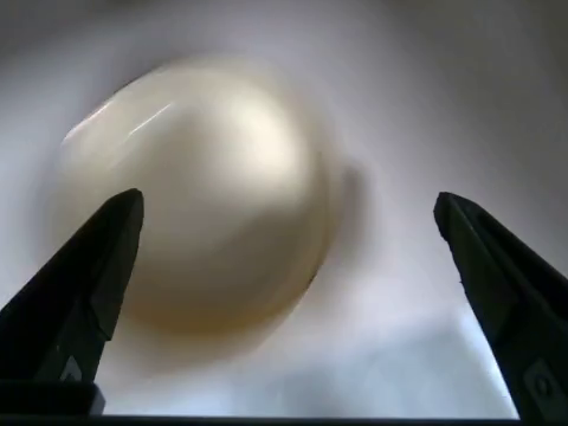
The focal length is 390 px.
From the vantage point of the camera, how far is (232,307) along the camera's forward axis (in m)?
0.191

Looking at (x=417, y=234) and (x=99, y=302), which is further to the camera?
(x=417, y=234)

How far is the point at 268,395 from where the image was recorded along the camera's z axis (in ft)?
0.592

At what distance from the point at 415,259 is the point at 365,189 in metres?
0.040

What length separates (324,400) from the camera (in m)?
0.176

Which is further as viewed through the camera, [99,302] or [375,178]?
[375,178]

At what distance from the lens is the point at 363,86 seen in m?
0.200

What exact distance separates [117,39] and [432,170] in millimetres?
203

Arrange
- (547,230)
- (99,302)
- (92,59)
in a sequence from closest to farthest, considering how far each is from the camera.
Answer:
1. (99,302)
2. (547,230)
3. (92,59)

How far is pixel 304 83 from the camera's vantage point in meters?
0.208

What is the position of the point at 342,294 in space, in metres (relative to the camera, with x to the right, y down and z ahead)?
(0.027, 0.038, 0.182)

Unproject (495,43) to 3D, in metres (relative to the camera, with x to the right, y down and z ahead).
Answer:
(0.101, -0.081, 0.190)

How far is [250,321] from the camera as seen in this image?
0.190m

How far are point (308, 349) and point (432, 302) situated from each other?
59 millimetres

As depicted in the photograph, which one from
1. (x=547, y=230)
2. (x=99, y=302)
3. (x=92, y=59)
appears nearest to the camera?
(x=99, y=302)

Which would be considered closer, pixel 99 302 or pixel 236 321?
pixel 99 302

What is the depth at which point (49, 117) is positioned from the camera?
9.17 inches

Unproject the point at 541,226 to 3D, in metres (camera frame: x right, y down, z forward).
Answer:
(0.109, 0.006, 0.170)

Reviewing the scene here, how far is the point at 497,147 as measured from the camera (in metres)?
0.180

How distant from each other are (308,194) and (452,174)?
0.067 meters

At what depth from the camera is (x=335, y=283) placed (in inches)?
7.23

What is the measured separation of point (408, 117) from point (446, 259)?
0.070 m

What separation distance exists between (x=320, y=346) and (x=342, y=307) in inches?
0.81
